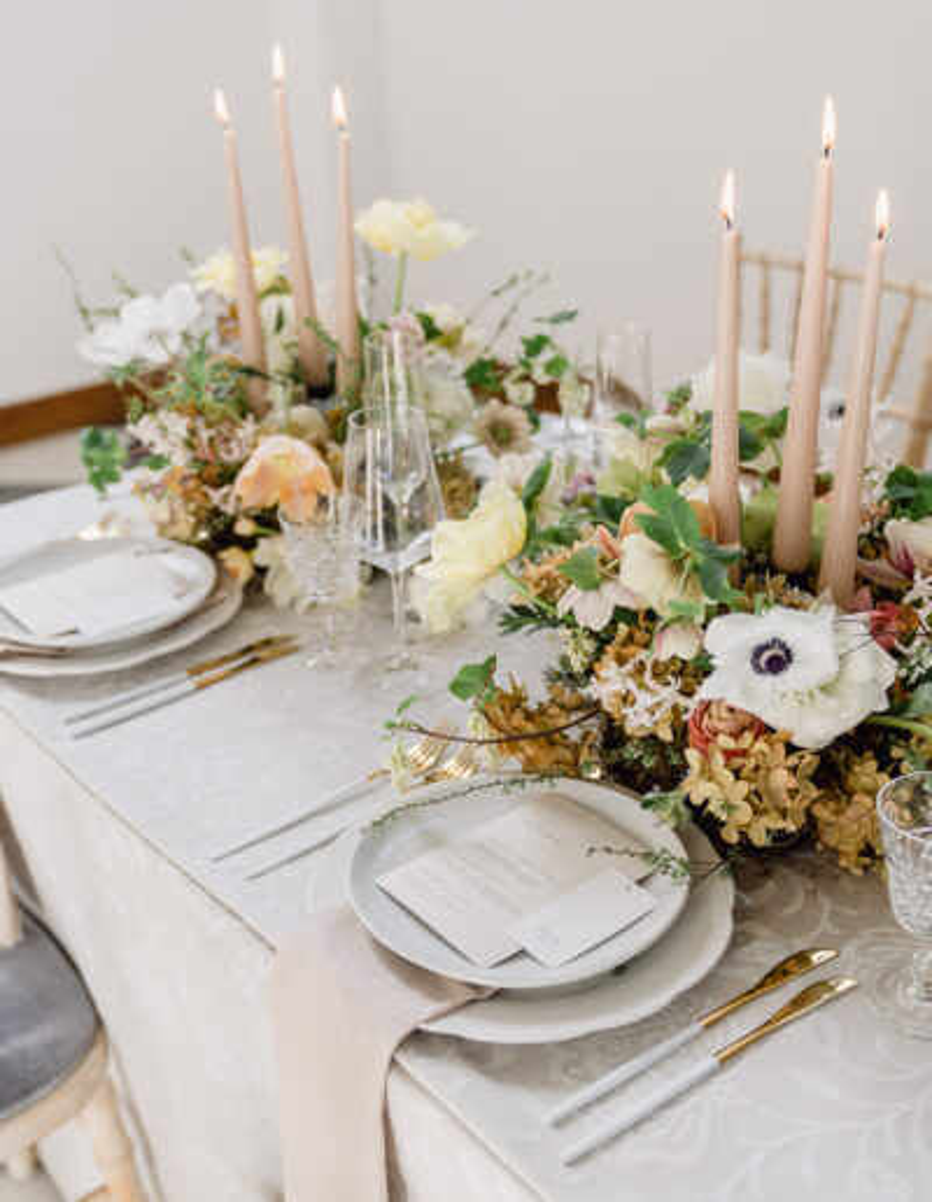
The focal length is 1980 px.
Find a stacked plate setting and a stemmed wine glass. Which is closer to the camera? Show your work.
Stacked plate setting: at (527, 981), depth ≈ 120.6 cm
Stemmed wine glass: at (394, 511), depth ≈ 154.2 cm
Comparison: 120.6 < 154.2
Closer: stacked plate setting
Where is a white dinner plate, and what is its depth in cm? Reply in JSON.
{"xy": [597, 993], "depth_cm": 122.3}
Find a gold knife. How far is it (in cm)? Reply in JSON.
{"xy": [707, 1065], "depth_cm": 117.6}
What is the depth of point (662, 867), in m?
1.288
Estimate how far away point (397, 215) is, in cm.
182.0
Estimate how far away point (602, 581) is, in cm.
132.4
